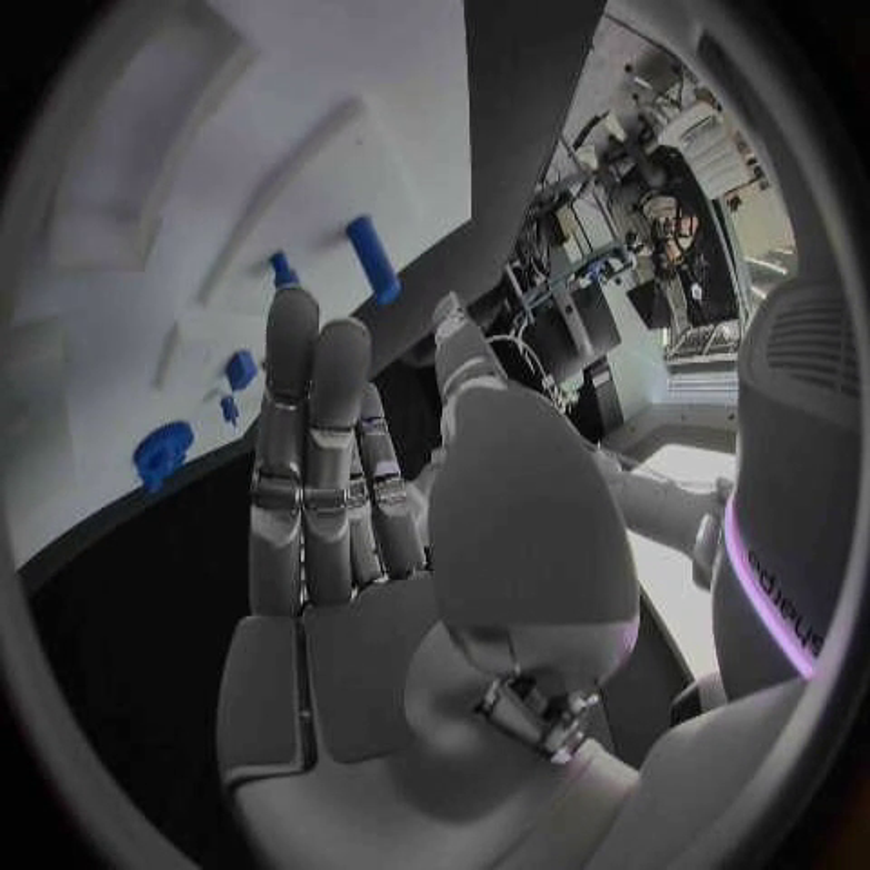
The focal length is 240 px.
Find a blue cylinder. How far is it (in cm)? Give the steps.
Position in the image: (363, 236)
Edge pixels: (356, 219), (392, 301)
Size in the image = √((392 - 356)² + (301 - 219)²) = 90 px
True size ≈ 4.8 cm
Distance from the camera = focal length × true size / size in the image = 240 × 4.8 / 90 = 12.8 cm
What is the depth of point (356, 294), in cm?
21.2
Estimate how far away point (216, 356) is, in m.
0.134
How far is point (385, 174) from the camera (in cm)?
10.5
